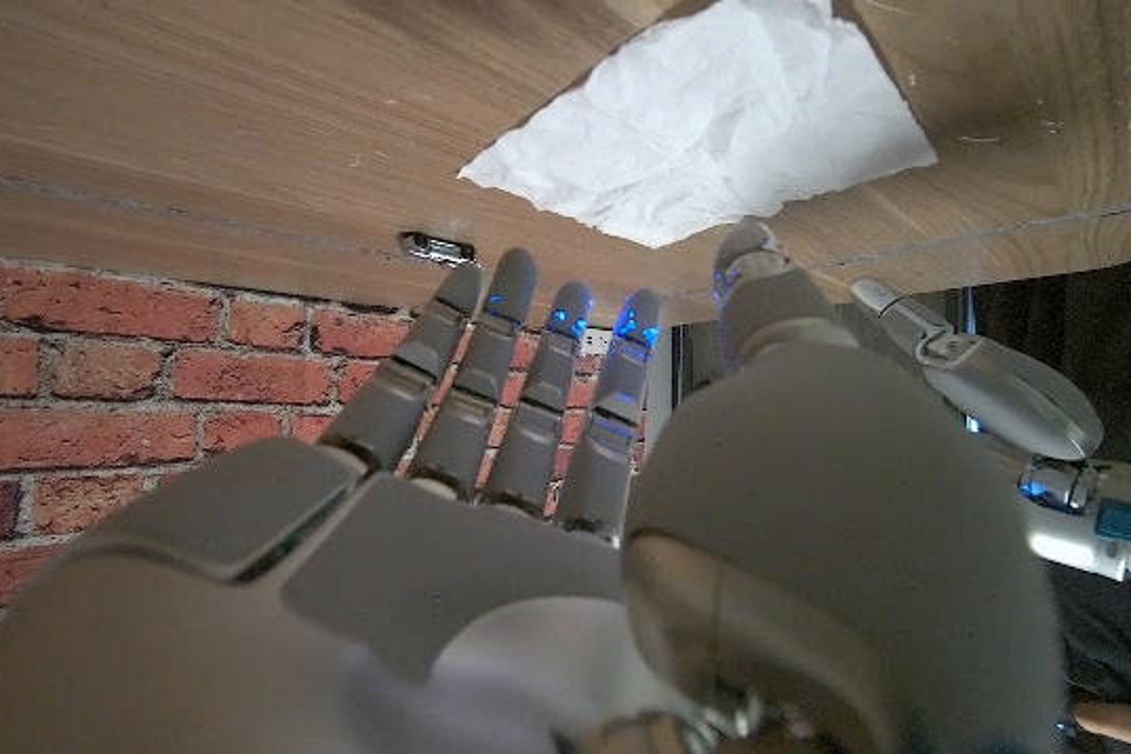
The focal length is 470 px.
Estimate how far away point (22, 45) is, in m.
0.19
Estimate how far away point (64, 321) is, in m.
0.51
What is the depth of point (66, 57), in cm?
19.6
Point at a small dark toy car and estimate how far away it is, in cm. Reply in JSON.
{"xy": [437, 249], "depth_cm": 41.4}
